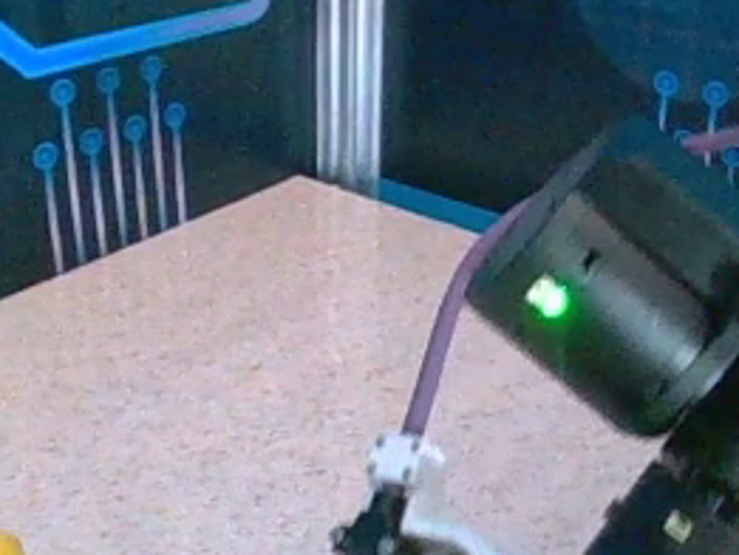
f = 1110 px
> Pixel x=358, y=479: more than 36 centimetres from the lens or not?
yes
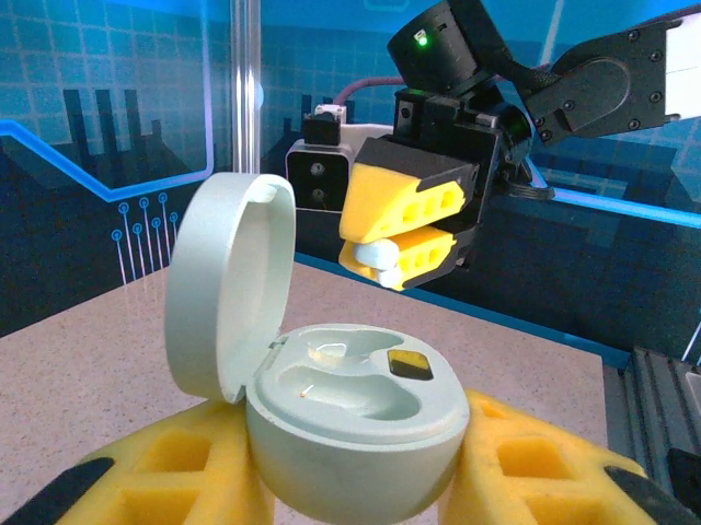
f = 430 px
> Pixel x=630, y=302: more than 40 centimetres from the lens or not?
yes
